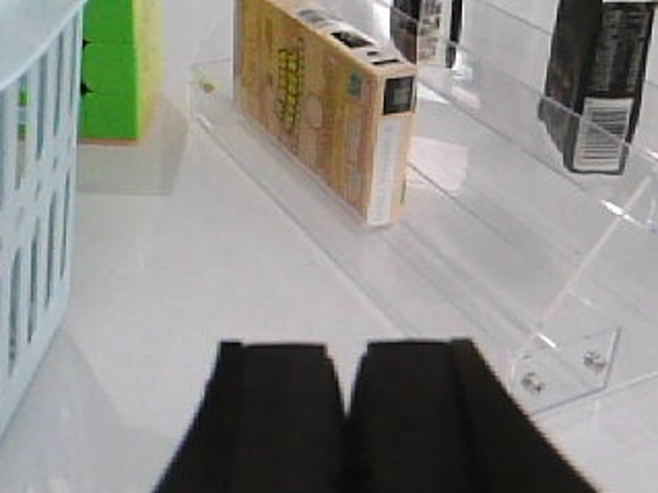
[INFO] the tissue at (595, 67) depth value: 15 inches
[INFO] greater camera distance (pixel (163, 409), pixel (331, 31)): pixel (331, 31)
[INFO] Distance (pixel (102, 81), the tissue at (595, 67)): 11 inches
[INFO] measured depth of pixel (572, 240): 20 inches
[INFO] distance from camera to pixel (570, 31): 16 inches
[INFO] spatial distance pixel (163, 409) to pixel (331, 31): 8 inches
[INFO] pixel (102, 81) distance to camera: 21 inches
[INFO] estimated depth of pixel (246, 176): 21 inches
